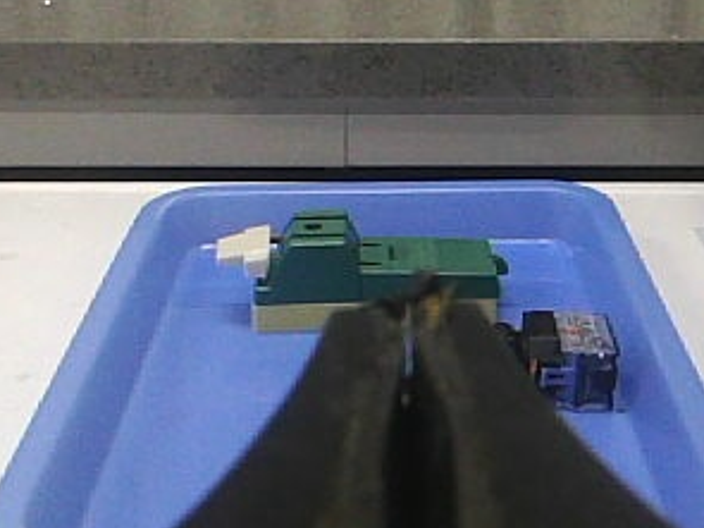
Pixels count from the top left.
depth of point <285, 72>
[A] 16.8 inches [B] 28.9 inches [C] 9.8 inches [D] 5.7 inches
[B] 28.9 inches
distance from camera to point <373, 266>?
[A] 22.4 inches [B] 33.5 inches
[A] 22.4 inches
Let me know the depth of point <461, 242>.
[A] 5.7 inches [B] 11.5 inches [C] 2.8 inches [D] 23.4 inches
[D] 23.4 inches
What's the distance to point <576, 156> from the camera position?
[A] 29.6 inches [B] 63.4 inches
[A] 29.6 inches
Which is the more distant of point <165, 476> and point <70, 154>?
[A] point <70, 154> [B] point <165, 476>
[A] point <70, 154>
